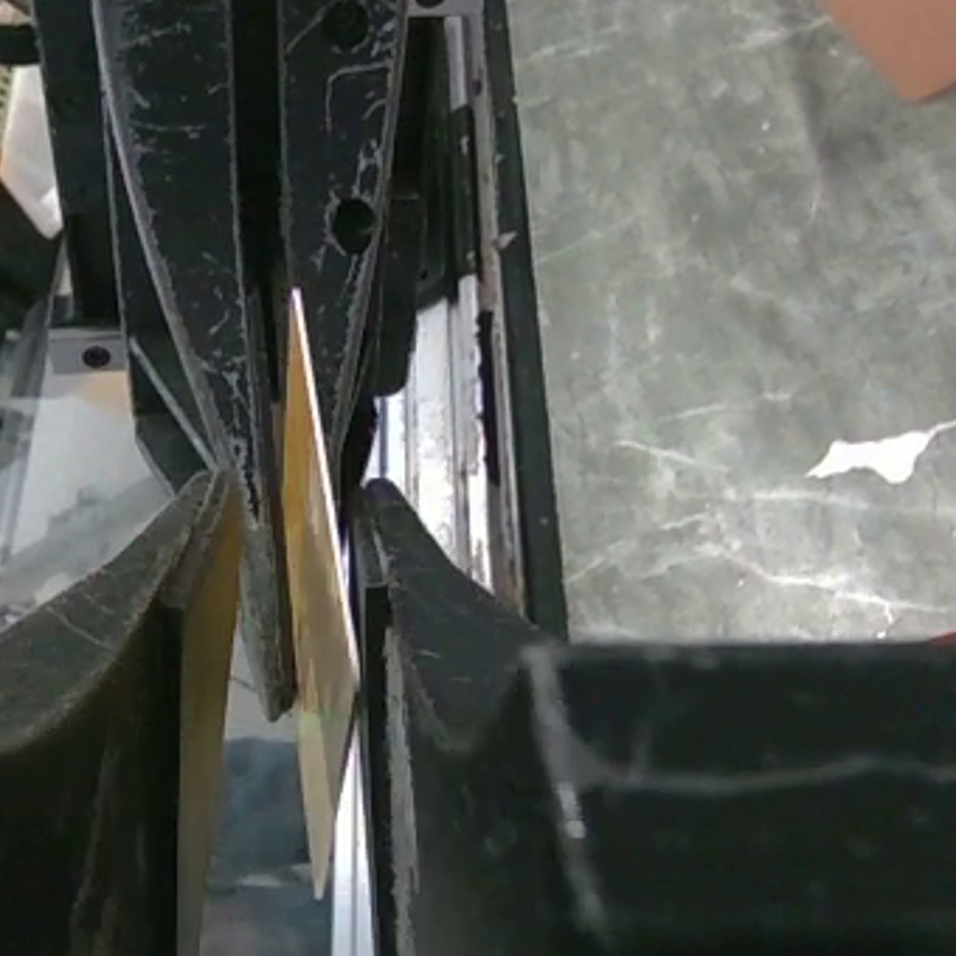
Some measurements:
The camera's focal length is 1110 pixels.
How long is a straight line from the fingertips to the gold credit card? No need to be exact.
1 cm
